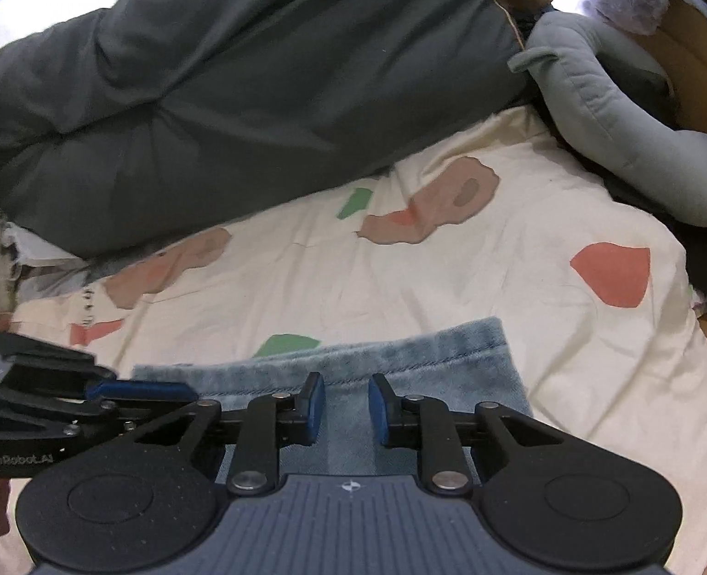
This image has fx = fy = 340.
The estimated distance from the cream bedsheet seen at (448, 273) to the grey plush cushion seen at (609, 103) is 22.3 cm.
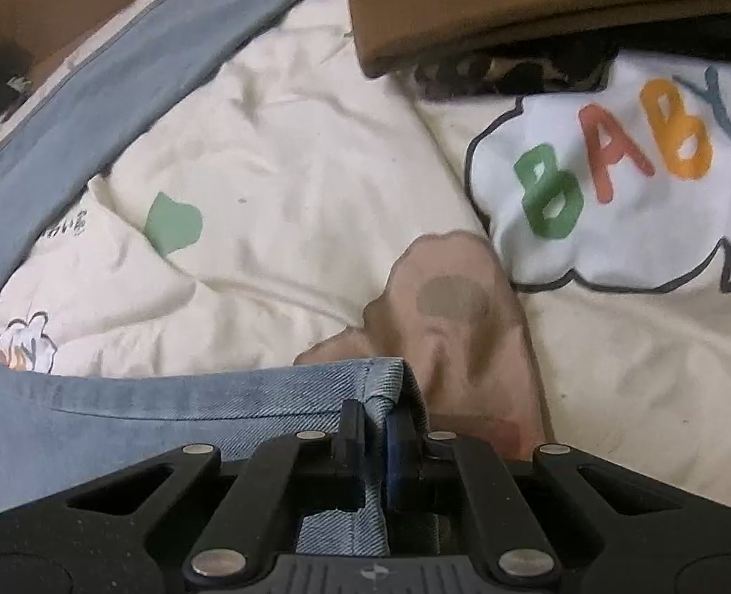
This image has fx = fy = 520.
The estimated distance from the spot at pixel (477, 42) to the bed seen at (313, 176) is 12.1 cm.
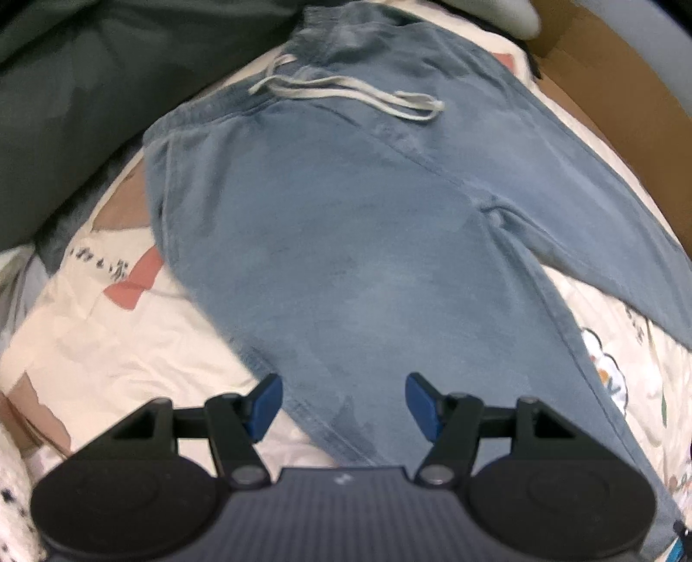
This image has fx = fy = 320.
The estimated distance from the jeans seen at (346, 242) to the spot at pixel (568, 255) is 26.0 cm.
